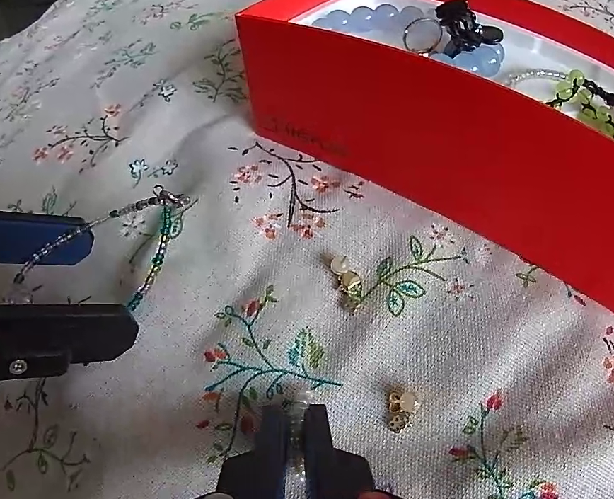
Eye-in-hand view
Which object lies further away from the lens, the point at (6,283) or the point at (213,50)?
I think the point at (213,50).

The point at (338,481) or the point at (426,104): which one is nearer the camera?
The point at (338,481) is nearer.

Please report the distance between the lens and the point at (396,25).
Maybe 16.3 centimetres.

